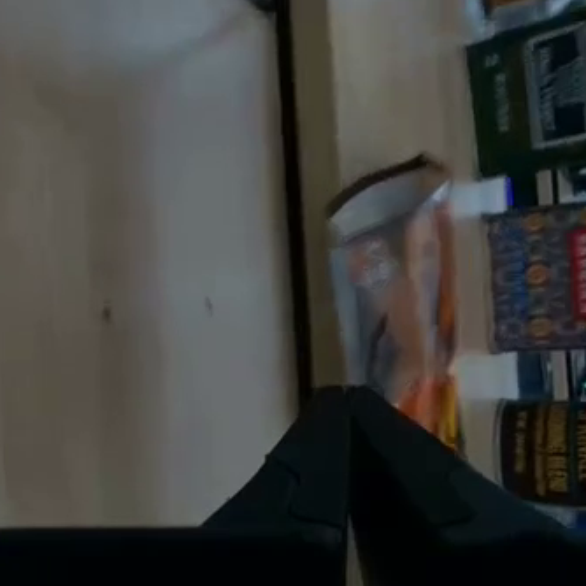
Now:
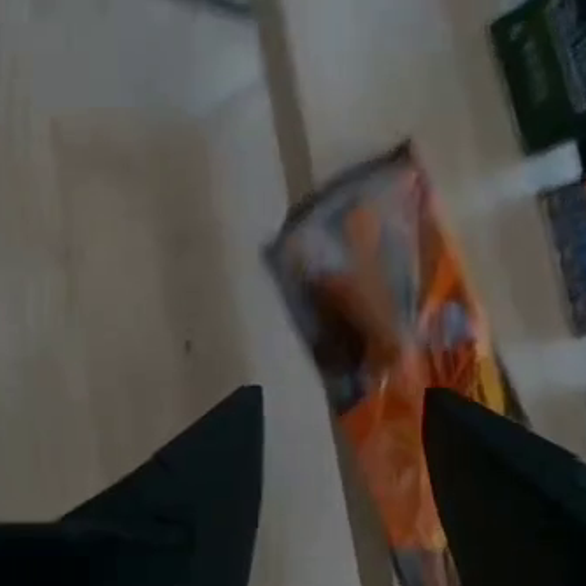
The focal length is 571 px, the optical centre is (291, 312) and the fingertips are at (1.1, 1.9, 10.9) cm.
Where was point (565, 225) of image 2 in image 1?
[501, 251]
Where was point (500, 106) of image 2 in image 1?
[465, 126]
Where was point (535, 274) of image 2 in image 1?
[473, 292]
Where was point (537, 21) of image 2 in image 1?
[514, 58]
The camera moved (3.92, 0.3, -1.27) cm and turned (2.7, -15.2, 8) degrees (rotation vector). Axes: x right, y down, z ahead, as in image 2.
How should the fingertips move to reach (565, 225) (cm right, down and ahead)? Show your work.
In image 1: (501, 251)
Lens distortion: small
Corrected for the turn = (501, 251) rotated by (-2.7, 15.2, -8) degrees = (683, 227)
Disparity in x = 683 - 565 = 118 px
Pixels from centre = 683 - 291 = 392 px
Depth = (focal length * move right - pixels from centre * move ahead) / disparity = (571 * 3.92 - 392 * (-1.27)) / 118 = (2238.32 - (-497.84)) / 118 = 2736.16 / 118 = 23.2 cm
Right of the camera = (x - centre x) * depth / focal length = (565 - 291) * 23.2 / 571 = 11.1 cm
Down from the camera = (y - centre y) * depth / focal length = (225 - 312) * 23.2 / 571 = -3.5 cm
From the fingertips = (right, down, depth) - fingertips = (11.1, -3.5, 23.2) - (1.1, 1.9, 10.9) = (10.0, -5.4, 12.3) cm
Between the fingers? no
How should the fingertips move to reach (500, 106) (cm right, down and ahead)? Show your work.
In image 1: (465, 126)
Lens distortion: small
Corrected for the turn = (465, 126) rotated by (-2.7, 15.2, -8) degrees = (614, 99)
Disparity in x = 614 - 500 = 114 px
Pixels from centre = 614 - 291 = 323 px
Depth = (focal length * move right - pixels from centre * move ahead) / disparity = (571 * 3.92 - 323 * (-1.27)) / 114 = (2238.32 - (-410.21)) / 114 = 2648.53 / 114 = 23.2 cm
Right of the camera ~ 8.6 cm
Down from the camera ~ -8.5 cm
From the fingertips = (right, down, depth) - fingertips = (8.6, -8.5, 23.2) - (1.1, 1.9, 10.9) = (7.5, -10.4, 12.3) cm
Between the fingers? no
